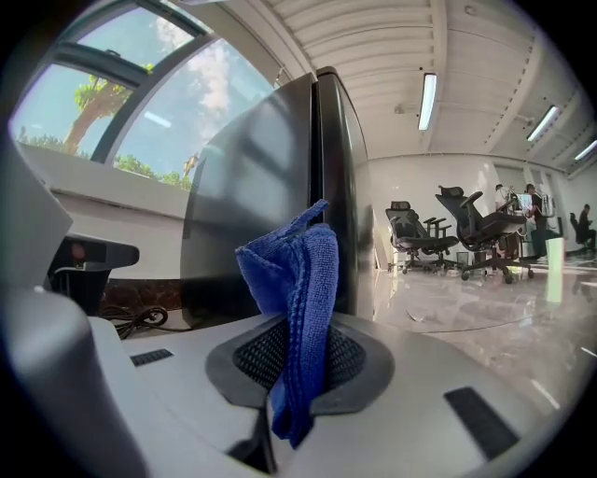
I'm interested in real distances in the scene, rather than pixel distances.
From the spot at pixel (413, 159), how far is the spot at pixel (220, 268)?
4316 millimetres
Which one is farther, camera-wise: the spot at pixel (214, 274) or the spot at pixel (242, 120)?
The spot at pixel (242, 120)
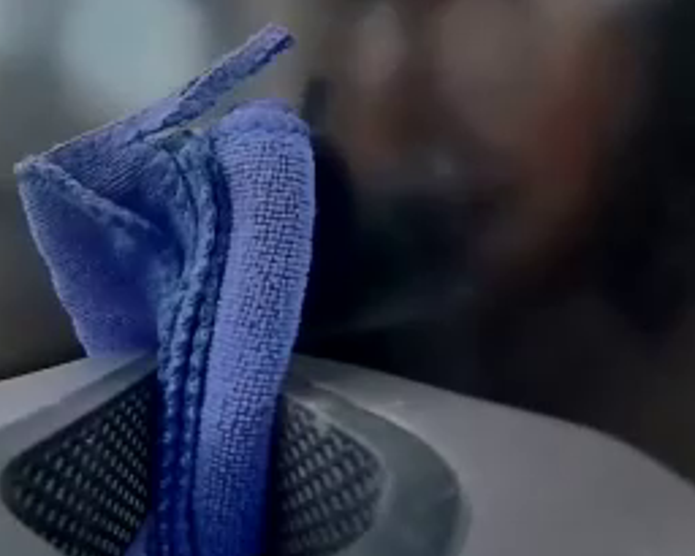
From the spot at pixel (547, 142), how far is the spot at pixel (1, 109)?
196 millimetres
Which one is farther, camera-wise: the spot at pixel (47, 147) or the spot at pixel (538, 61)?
The spot at pixel (47, 147)
